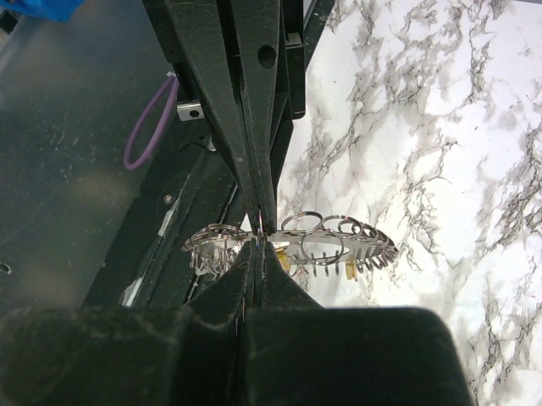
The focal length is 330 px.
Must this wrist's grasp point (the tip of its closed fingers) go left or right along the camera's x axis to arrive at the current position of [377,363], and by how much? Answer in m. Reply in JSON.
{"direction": "right", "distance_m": 0.016}

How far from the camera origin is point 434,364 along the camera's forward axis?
30 mm

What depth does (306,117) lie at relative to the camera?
458mm

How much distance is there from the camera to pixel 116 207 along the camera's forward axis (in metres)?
0.455

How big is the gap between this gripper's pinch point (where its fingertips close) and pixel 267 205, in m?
0.022

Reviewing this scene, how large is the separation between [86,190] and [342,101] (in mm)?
382

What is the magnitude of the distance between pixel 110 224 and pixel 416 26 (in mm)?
517

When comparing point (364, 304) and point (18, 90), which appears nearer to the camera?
point (364, 304)

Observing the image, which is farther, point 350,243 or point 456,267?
point 456,267

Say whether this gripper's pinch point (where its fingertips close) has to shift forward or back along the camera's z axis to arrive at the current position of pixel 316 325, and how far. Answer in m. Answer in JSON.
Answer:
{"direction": "back", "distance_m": 0.116}

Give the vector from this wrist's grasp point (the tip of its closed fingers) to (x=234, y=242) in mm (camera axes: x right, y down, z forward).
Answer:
(-17, 2, 46)

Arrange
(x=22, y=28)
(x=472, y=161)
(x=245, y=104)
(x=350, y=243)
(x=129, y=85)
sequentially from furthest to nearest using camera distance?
(x=22, y=28) > (x=129, y=85) > (x=472, y=161) > (x=350, y=243) > (x=245, y=104)

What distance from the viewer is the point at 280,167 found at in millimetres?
190

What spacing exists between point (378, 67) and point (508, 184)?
0.229 metres

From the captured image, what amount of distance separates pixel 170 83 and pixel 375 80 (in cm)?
30.3

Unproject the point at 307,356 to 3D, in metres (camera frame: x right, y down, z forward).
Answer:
(0.003, 0.014, 0.031)

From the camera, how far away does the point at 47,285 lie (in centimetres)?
43.3

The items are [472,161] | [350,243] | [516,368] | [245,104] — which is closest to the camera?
[245,104]

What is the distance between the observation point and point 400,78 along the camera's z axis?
0.457m

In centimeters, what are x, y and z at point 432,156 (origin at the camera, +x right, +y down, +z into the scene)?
(20.0, -6.1, 41.6)

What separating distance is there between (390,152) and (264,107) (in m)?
0.316

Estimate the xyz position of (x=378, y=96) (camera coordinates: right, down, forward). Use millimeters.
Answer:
(143, -148, 453)

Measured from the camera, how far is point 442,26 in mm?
473

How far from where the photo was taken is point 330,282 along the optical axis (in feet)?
1.267

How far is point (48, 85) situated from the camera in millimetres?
542

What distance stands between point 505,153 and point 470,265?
5.88 inches

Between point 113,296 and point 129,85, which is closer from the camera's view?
point 113,296
